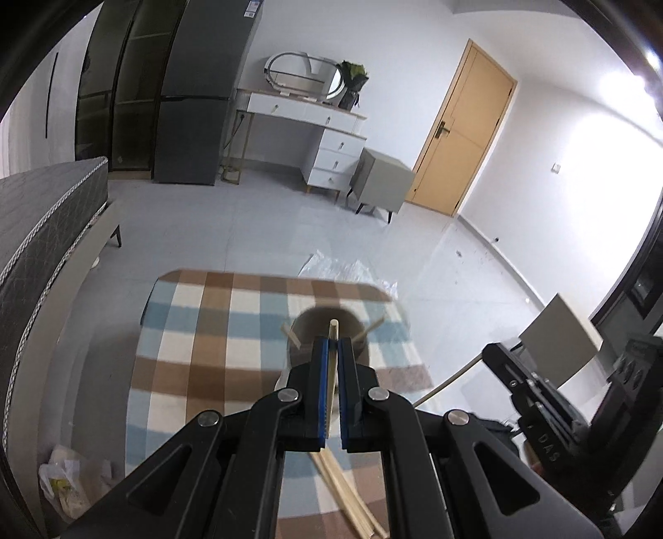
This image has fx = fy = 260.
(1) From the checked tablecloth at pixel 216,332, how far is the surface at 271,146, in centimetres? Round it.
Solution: It comes to 206 centimetres.
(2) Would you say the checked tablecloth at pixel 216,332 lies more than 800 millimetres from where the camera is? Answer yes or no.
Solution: No
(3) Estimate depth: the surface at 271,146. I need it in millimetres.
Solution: The camera is 2001 millimetres from the surface at 271,146.
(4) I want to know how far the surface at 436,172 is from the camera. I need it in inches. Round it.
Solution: Depth: 100 inches.
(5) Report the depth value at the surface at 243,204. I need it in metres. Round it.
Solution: The depth is 1.54 metres.
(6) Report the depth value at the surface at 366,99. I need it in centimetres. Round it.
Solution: That's 182 centimetres.
